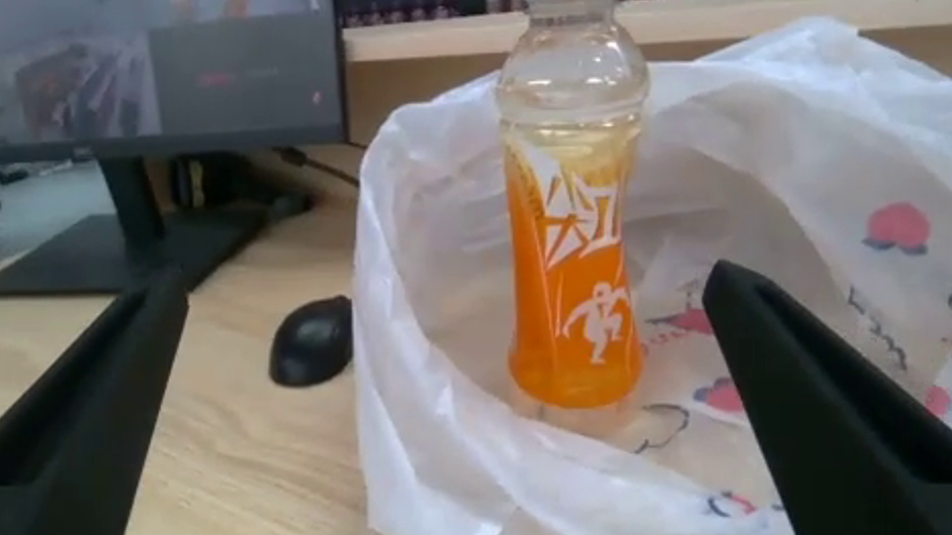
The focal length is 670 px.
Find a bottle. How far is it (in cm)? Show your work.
Location: (574, 78)
Opposite edges: (507, 179), (627, 179)
Size in the image = 627 - 507 = 120 px
True size: about 5.1 cm
Distance from the camera = focal length * true size / size in the image = 670 * 5.1 / 120 = 28.5 cm
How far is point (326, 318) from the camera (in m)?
0.43
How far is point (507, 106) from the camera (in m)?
0.28
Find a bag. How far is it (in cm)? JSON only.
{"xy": [841, 171], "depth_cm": 32.6}
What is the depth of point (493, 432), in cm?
27.4
